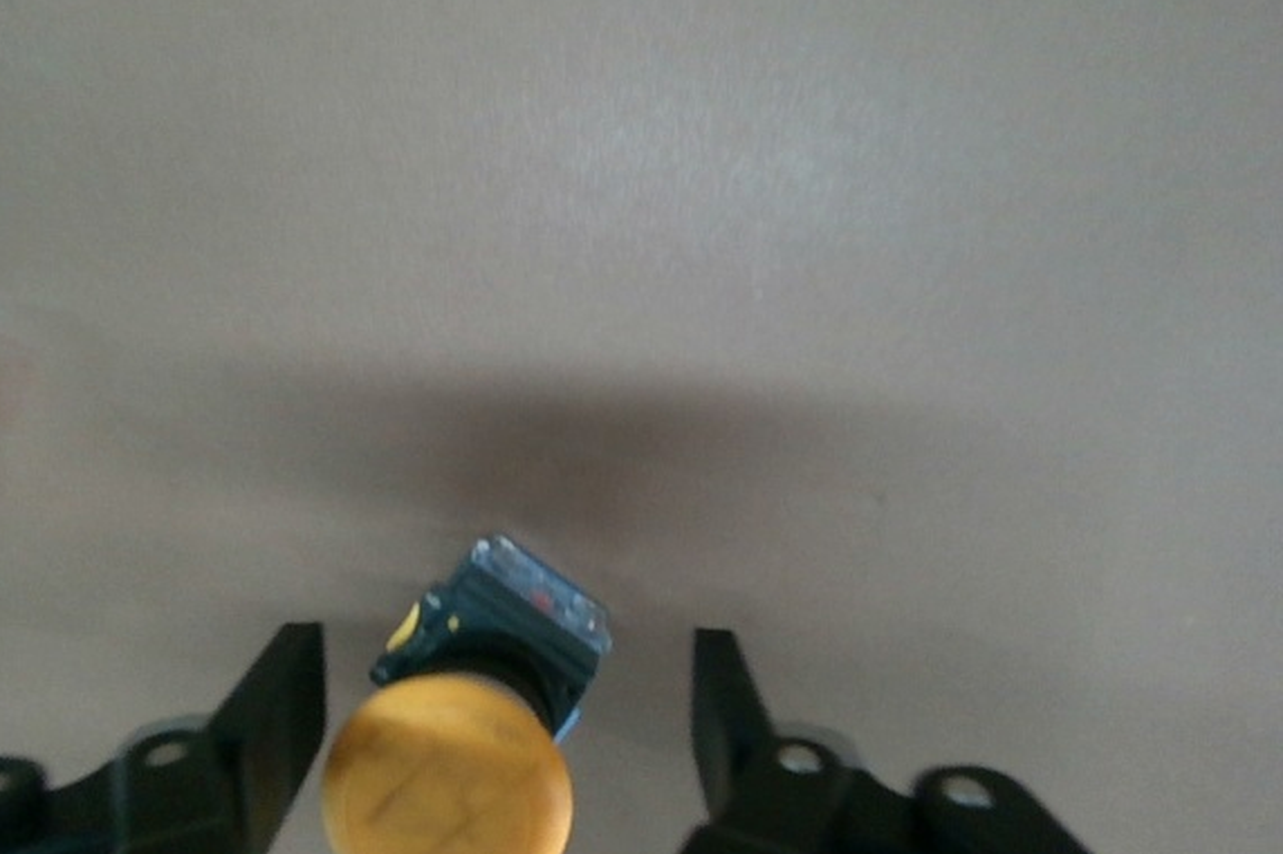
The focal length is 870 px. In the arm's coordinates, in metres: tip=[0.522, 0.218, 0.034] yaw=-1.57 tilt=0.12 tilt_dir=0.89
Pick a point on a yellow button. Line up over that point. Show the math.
Yellow button: at (447, 781)
Going straight down, the gripper lands at: (513, 668)
Gap right in the image ≈ -0.004 m
Gap up in the image ≈ -0.003 m
Image right, in the arm's axes = (cos(yaw), sin(yaw)) = (cos(-1.57), sin(-1.57)) = (0.001, -1.000)
Image up, in the arm's axes = (-sin(yaw), cos(yaw)) = (1.000, 0.001)
Move = gap right · image right + gap up · image up = -0.004 · (0.001, -1.000) + (-0.003) · (1.000, 0.001) = (-0.003, 0.004) m
Goal = tip + move = (0.522, 0.218) + (-0.003, 0.004) = (0.519, 0.222) m
Distance to move = √((-0.003)² + 0.004²) = 0.005 m
Already lined up (within 0.02 m)? 0.005 < 0.02, so yes
